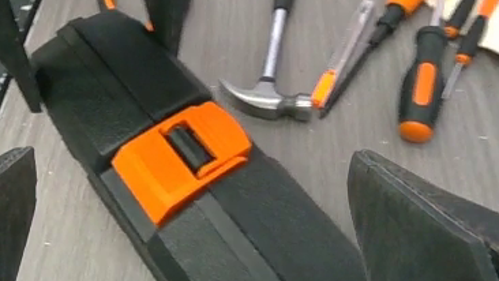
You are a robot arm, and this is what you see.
**Question:** Would the test x > width / 2 evaluate to true for the orange latch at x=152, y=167?
**Answer:** no

**Question:** Rotate the picture 90 degrees anticlockwise: which edge, bottom or top, is the orange latch now closer to?
**Answer:** bottom

